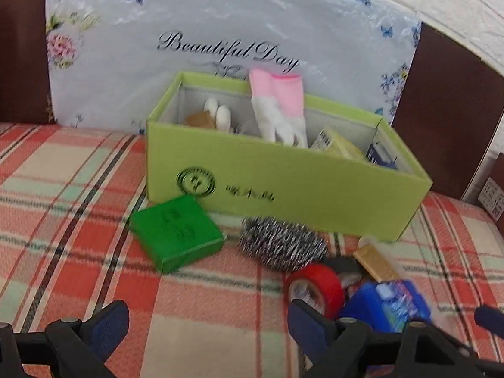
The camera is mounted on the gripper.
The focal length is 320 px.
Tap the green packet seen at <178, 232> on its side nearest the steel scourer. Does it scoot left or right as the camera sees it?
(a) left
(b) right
(a)

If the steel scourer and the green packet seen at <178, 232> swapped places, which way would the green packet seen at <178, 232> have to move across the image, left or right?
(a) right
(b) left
(a)

